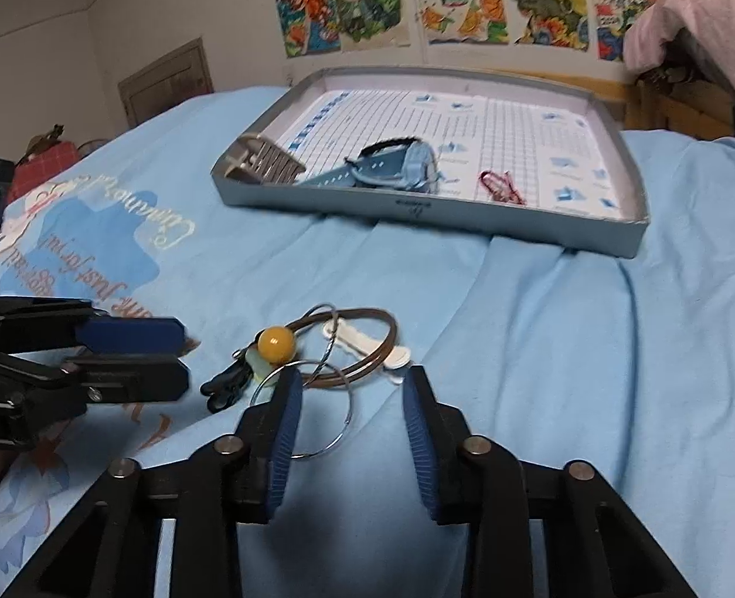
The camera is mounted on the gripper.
1. What distance is the surface at 130,15 from the camera at (mm)?
1202 mm
2. I need the depth offset of the surface at 173,165 relative to the surface at 197,283, please. Report lengths in mm.
110 mm
3. what's the real distance the surface at 197,283 to the surface at 173,165
Report lengths in mm.
199 mm
4. In three-dimensional space, how far apart are the surface at 246,433 and the surface at 297,580 (mm)?
52 mm
5. Give the depth of the surface at 246,433 relative to the camera. Report lengths in mm.
85 mm
